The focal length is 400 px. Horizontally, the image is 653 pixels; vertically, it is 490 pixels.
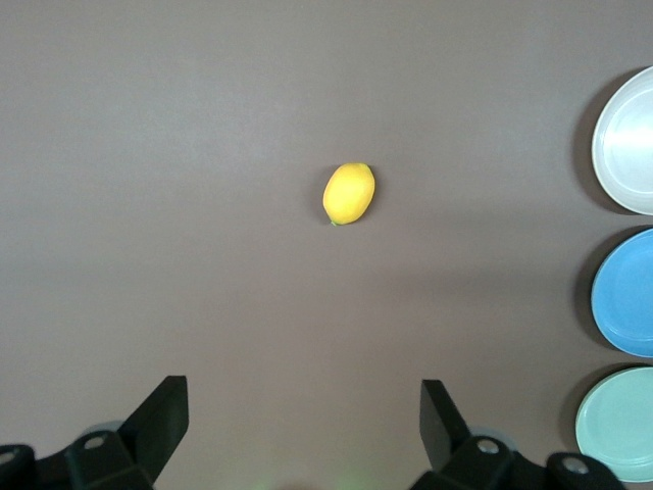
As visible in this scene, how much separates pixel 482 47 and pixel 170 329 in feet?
2.023

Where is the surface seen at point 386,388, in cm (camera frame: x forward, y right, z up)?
(63.4, 9.1, -22.3)

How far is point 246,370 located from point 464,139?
0.484 meters

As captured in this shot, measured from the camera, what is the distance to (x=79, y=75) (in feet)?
1.827

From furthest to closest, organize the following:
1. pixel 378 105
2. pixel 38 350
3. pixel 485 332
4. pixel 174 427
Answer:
pixel 38 350 > pixel 485 332 > pixel 378 105 > pixel 174 427

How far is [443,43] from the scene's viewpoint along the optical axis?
20.78 inches

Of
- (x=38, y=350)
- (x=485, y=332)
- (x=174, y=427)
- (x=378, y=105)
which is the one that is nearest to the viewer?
(x=174, y=427)

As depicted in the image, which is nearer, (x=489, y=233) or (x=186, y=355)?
(x=489, y=233)

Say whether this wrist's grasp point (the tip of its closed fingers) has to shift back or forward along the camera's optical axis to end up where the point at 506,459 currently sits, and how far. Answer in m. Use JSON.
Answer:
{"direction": "back", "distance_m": 0.064}

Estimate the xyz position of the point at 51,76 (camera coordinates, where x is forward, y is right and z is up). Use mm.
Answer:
(559, -396, 247)

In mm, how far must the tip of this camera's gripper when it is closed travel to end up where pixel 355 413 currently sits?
527

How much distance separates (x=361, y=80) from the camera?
542 mm

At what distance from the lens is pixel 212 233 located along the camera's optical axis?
0.596 meters

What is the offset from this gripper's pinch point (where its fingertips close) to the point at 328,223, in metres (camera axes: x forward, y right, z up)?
(0.420, 0.008, 0.101)

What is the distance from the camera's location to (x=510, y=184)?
0.561 meters

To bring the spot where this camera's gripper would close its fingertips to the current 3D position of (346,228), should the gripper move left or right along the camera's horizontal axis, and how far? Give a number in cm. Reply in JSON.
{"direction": "right", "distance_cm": 3.5}

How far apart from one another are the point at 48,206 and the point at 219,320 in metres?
0.312

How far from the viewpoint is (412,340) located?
0.616 metres

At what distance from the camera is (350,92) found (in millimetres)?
546

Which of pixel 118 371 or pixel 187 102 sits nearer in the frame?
pixel 187 102

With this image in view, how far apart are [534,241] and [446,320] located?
173mm

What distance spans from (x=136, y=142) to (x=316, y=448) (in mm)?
563

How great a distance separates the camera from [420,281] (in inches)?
23.47

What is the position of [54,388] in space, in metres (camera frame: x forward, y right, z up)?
(0.662, -0.465, -0.235)

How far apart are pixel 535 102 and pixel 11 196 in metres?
0.778

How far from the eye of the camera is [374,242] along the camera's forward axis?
0.588m

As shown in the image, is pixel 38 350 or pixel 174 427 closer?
pixel 174 427
